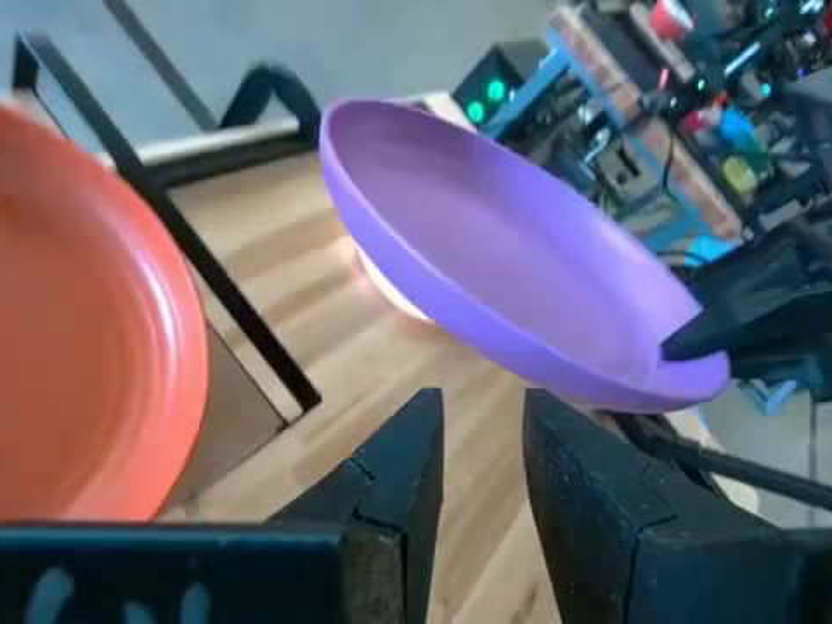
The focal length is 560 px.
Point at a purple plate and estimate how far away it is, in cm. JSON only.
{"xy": [507, 257], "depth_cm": 26.7}
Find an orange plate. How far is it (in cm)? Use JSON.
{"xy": [44, 347], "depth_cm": 20.3}
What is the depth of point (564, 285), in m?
0.274
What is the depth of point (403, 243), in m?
0.171
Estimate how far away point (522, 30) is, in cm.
388.3
